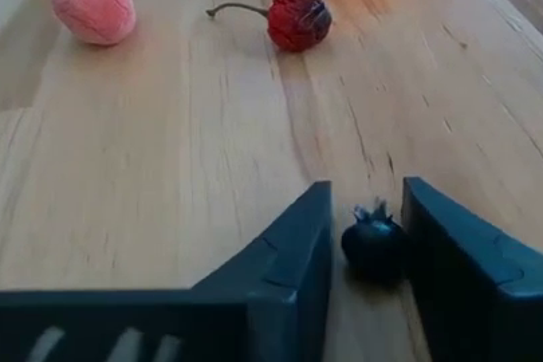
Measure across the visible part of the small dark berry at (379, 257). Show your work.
Actual span ≈ 2.1 cm
Edges: (362, 206), (389, 287)
Apparent span = √((389 - 362)² + (287 - 206)²) = 85 px
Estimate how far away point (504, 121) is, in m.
0.13
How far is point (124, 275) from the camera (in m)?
0.10
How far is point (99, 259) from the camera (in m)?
0.11
